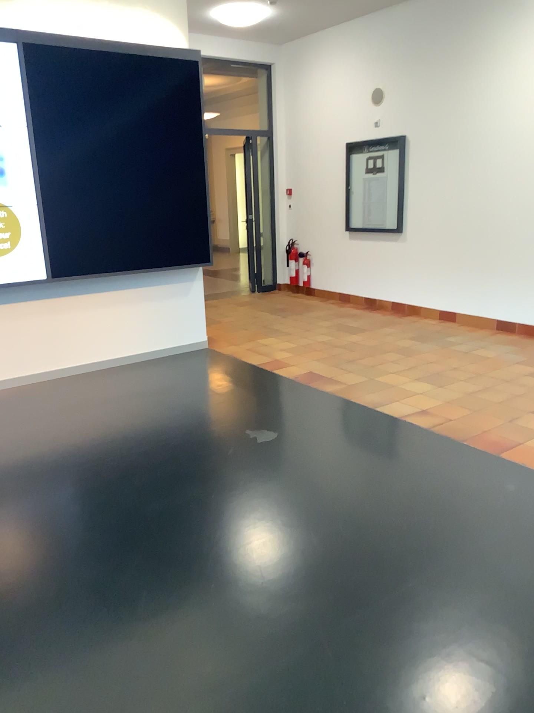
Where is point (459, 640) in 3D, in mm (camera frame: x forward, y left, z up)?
(2041, -667, -1007)

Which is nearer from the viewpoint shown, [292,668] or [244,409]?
[292,668]

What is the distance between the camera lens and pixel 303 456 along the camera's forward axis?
349cm

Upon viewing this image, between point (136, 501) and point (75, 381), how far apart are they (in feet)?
7.08

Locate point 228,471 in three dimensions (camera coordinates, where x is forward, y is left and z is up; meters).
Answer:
(3.34, 0.21, -0.69)

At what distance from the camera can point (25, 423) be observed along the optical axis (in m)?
4.09

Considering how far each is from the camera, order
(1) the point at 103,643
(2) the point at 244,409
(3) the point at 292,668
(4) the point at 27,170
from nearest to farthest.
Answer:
1. (3) the point at 292,668
2. (1) the point at 103,643
3. (2) the point at 244,409
4. (4) the point at 27,170

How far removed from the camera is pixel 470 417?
4.00 metres

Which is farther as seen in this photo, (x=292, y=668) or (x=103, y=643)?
(x=103, y=643)

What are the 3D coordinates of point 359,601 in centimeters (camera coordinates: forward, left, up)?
(225, -35, -96)

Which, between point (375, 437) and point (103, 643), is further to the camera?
point (375, 437)

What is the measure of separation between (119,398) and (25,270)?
1.28 metres

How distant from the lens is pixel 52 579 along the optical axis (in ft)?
7.99

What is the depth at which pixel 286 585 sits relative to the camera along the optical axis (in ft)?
7.72

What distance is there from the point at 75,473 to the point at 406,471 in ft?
6.11

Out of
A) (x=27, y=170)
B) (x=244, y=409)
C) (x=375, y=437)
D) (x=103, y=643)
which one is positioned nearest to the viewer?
(x=103, y=643)

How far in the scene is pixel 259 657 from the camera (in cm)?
199

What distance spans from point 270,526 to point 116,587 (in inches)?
29.5

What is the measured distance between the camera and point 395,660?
197cm

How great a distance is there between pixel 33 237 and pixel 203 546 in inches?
125

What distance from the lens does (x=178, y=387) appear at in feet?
15.4

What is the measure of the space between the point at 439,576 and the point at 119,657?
126 cm

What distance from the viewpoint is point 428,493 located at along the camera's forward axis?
302 cm
